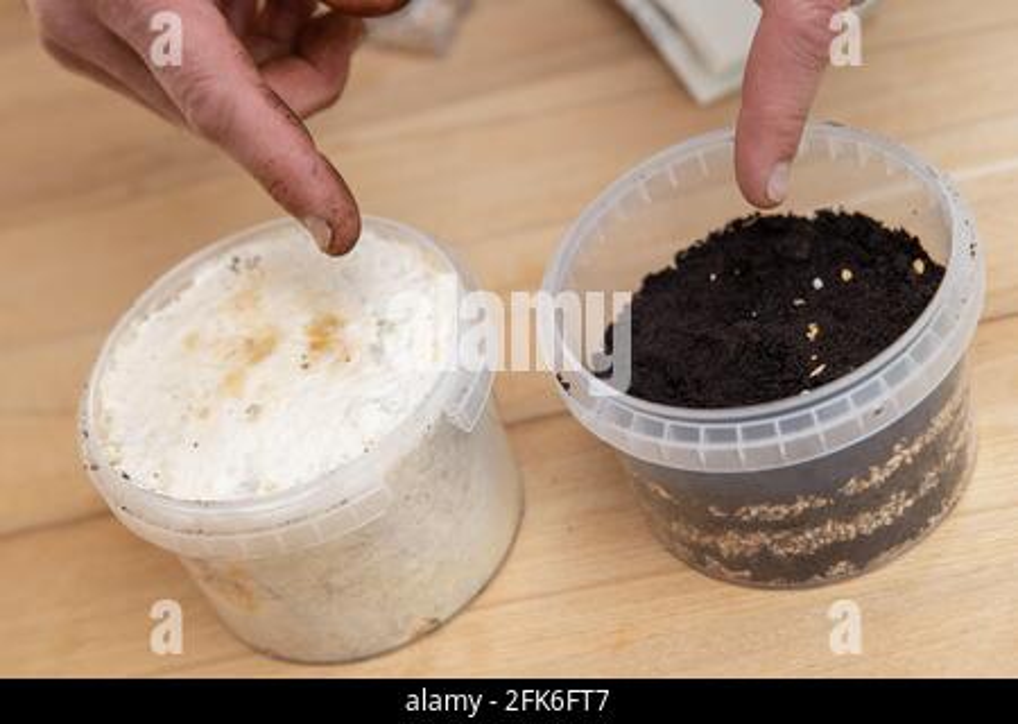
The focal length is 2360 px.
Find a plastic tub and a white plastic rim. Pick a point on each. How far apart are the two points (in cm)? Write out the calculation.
Plastic tub: at (790, 446), depth ≈ 67.5 cm
White plastic rim: at (801, 412), depth ≈ 67.2 cm
Difference in the image plane ≈ 1.0 cm
Depth difference = 67.5 - 67.2 = 0.3 cm
Straight-line distance = √(difference in the image plane² + depth difference²) = √(1.0² + 0.3²) = 1.0 cm
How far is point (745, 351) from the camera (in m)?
0.713
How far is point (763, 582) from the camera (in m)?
0.725
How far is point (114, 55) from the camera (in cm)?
76.3
